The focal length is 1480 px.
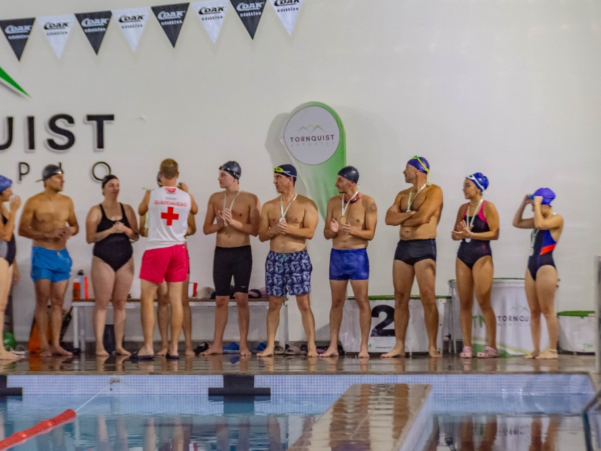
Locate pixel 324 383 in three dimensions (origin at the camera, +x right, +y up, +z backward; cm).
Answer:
(20, -134, -1256)

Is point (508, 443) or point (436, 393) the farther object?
point (436, 393)

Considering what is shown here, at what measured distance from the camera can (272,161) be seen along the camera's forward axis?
18.0 m

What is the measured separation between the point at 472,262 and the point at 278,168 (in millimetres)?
2176

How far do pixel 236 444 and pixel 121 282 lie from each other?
6.80m

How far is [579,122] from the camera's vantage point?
16.9 metres

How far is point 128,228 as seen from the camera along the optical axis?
15651mm

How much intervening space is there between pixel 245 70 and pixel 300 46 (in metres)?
0.77

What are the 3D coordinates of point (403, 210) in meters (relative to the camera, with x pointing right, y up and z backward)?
(1.05, 0.15, -15.13)

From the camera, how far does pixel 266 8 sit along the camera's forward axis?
58.8 feet

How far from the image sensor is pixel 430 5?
57.2 ft

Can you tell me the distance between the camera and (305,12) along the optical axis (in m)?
17.8

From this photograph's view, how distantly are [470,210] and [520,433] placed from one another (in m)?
5.63

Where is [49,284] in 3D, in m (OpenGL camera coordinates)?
(-2.70, -0.63, -15.95)

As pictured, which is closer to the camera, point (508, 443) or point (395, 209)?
point (508, 443)

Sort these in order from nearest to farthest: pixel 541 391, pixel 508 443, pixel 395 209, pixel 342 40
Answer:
pixel 508 443 → pixel 541 391 → pixel 395 209 → pixel 342 40

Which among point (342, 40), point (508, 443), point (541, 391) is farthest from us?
point (342, 40)

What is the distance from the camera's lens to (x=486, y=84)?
678 inches

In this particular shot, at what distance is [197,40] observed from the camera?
18.3 meters

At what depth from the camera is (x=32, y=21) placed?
18.8m

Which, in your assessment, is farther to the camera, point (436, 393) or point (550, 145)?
point (550, 145)

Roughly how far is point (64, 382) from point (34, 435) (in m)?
3.25

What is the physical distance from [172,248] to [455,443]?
6174mm
